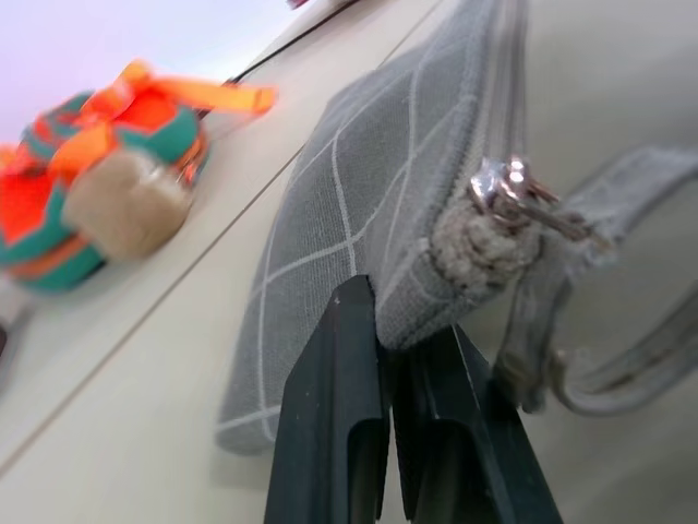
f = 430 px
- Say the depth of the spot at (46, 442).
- 20.4 centimetres
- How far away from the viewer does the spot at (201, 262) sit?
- 25.5 centimetres
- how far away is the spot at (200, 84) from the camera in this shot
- 38.9 centimetres
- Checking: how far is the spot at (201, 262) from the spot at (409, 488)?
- 21.7 centimetres
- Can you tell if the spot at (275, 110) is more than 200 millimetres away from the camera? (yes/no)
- Yes
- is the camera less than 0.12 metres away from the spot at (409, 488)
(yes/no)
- Yes
